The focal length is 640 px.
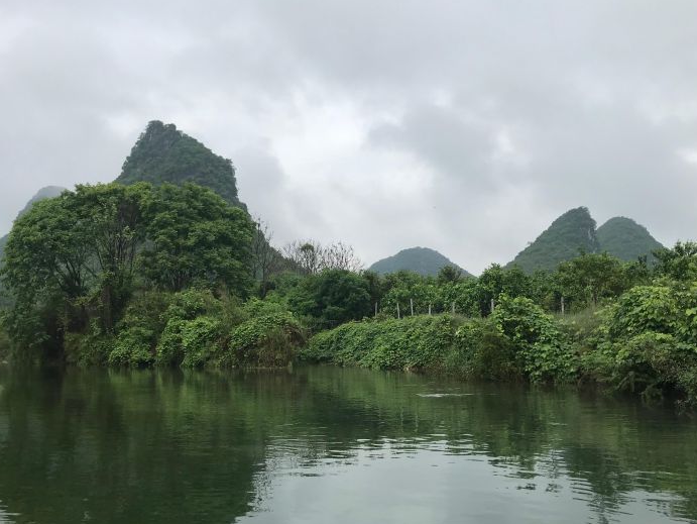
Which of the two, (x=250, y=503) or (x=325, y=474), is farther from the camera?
(x=325, y=474)

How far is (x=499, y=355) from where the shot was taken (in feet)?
72.9

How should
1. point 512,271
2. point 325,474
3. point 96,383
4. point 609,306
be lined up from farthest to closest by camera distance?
point 512,271 → point 96,383 → point 609,306 → point 325,474

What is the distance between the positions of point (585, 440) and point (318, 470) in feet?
16.0

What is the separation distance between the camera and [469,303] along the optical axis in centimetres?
3469

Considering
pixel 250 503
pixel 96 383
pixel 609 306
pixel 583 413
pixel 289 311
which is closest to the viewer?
pixel 250 503

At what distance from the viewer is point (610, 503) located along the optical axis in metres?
7.26

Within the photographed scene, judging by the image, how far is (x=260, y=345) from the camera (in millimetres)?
34164

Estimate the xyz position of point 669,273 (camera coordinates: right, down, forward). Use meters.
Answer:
(12.25, 0.41, 25.14)

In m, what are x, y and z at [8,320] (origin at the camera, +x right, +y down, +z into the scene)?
(-22.45, 3.88, 41.34)

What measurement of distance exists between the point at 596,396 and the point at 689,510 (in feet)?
38.0

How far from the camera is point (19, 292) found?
1608 inches

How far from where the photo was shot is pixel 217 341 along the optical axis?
117 ft

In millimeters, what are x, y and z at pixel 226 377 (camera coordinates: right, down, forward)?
(-5443, 5112, 28423)

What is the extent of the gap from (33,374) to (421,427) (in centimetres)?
2681

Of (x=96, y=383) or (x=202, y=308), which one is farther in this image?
(x=202, y=308)

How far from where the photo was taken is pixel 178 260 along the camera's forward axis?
4187cm

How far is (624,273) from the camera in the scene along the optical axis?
101 feet

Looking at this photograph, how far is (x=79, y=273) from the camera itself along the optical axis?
1719 inches

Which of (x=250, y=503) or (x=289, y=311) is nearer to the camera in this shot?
(x=250, y=503)

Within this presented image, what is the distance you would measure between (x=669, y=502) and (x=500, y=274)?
2675 centimetres

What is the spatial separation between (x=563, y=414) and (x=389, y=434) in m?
4.62

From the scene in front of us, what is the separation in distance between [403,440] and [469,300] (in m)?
24.1
